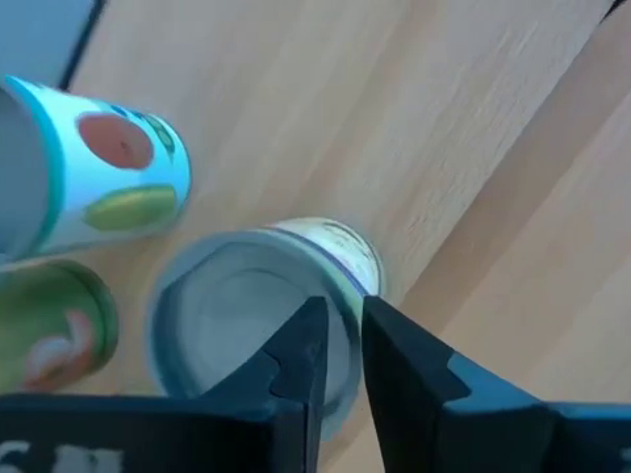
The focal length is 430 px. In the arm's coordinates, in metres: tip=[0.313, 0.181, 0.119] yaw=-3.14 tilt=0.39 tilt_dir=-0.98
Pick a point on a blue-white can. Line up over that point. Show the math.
Blue-white can: pixel (51, 163)
Spot straight below the gripper: (361, 287)
Error right in the picture ≈ -0.091 m
Error up in the picture ≈ 0.043 m
Picture right, in the arm's axes = (cos(yaw), sin(yaw)) = (cos(-3.14), sin(-3.14)) = (-1.000, -0.002)
Picture up, in the arm's axes = (-sin(yaw), cos(yaw)) = (0.002, -1.000)
Move = error right × picture right + error up × picture up = -0.091 × (-1.000, -0.002) + 0.043 × (0.002, -1.000) = (0.091, -0.043) m
New position = tip + move = (0.313, 0.181) + (0.091, -0.043) = (0.404, 0.138) m
Length of the move = √(0.091² + (-0.043)²) = 0.101 m
Lined up already (within 0.02 m)? 0.101 ≥ 0.02, so no
